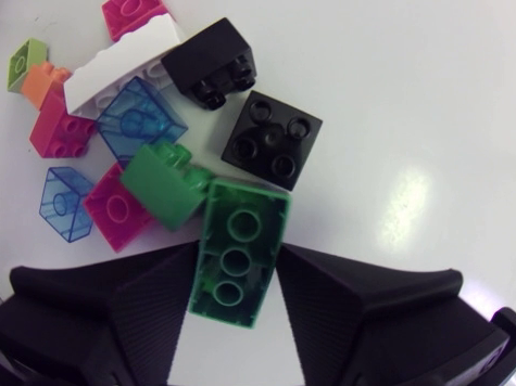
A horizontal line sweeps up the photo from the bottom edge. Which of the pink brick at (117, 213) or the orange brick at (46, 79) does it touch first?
The pink brick
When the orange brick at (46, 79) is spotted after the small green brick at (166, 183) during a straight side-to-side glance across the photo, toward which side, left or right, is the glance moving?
Left
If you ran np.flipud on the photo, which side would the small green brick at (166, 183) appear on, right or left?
Left
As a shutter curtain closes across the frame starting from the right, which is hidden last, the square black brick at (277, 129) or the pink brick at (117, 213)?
The pink brick
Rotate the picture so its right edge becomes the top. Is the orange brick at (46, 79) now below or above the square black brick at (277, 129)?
Below
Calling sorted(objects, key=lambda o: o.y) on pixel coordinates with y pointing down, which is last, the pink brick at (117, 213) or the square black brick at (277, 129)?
The pink brick
